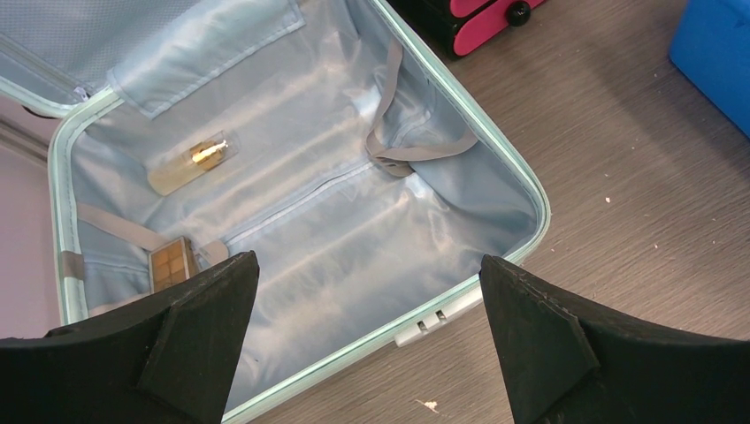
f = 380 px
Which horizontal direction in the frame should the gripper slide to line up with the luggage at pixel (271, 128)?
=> left
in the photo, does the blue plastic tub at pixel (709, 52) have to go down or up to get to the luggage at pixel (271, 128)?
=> down
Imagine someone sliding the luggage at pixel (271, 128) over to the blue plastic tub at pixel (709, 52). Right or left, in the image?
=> right
